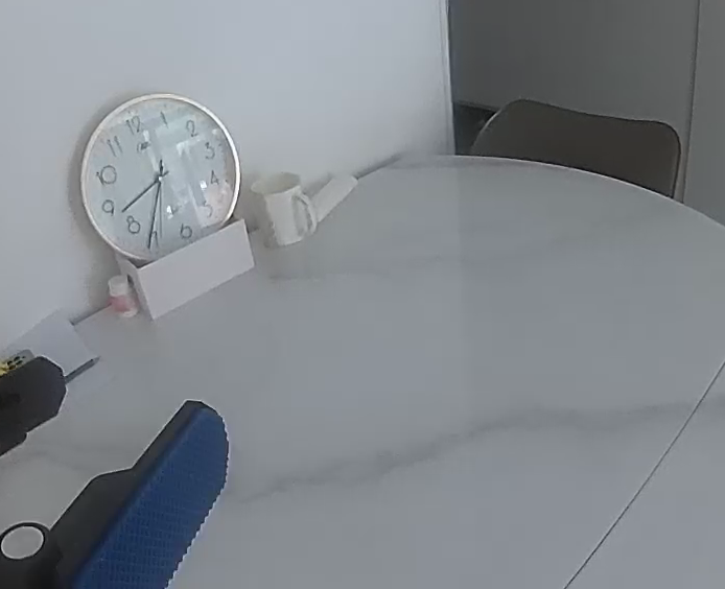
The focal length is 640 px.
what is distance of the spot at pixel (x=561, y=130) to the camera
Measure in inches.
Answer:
About 49.0 in.
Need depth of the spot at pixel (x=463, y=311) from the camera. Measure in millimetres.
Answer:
Approximately 856 mm.
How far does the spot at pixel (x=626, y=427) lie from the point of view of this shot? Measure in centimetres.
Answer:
63.7 cm from the camera.
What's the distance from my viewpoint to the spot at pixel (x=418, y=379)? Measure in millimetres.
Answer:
It's about 760 mm away.
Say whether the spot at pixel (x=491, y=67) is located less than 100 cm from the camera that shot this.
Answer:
Nope.
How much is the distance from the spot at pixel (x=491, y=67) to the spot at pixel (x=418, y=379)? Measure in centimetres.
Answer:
I'd say 224.8 cm.
